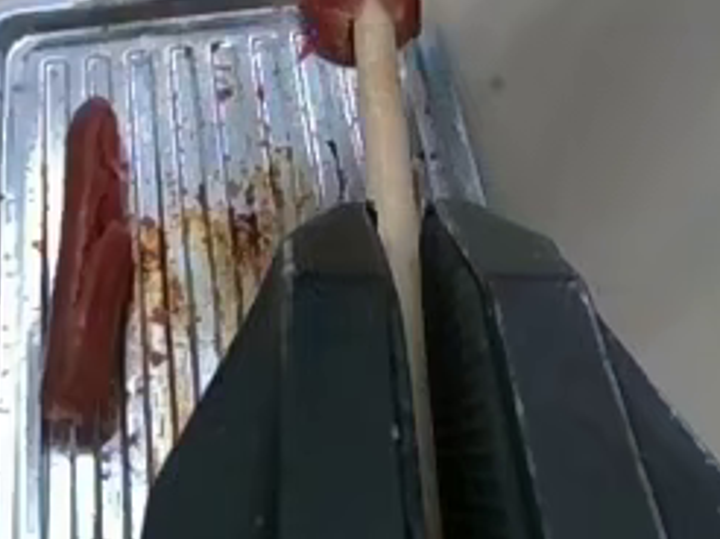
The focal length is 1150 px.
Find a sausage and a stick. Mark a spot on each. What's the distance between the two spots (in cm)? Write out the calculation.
Sausage: pixel (80, 385), depth: about 26.9 cm
Stick: pixel (373, 33), depth: about 13.4 cm
Offset in the image plane: about 9.0 cm
Depth offset = 26.9 - 13.4 = 13.5 cm
Straight-line distance = sqrt(offset in the image plane^2 + depth offset^2) = sqrt(9.0^2 + 13.5^2) = 16.2 cm
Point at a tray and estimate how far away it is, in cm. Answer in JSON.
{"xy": [238, 121], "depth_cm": 32.7}
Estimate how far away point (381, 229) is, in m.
0.098
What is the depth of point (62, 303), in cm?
28.0
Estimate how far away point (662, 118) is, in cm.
32.0
